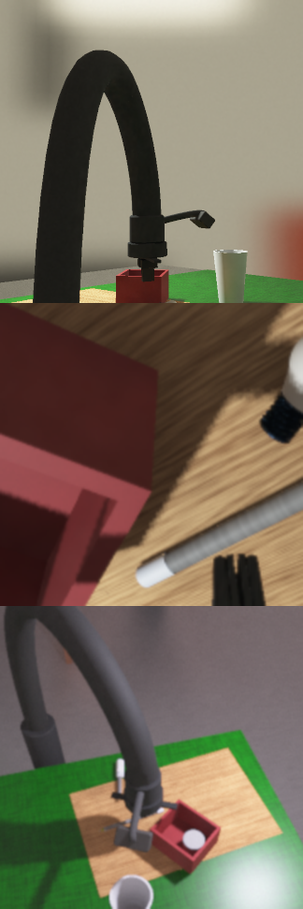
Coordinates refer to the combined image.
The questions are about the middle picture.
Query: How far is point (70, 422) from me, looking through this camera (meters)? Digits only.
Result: 0.138
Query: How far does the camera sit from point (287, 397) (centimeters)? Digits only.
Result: 16.8
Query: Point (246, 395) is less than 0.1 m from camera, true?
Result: No
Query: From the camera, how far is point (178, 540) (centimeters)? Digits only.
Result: 21.9
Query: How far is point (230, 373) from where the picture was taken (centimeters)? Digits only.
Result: 18.0
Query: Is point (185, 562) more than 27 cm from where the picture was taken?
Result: No
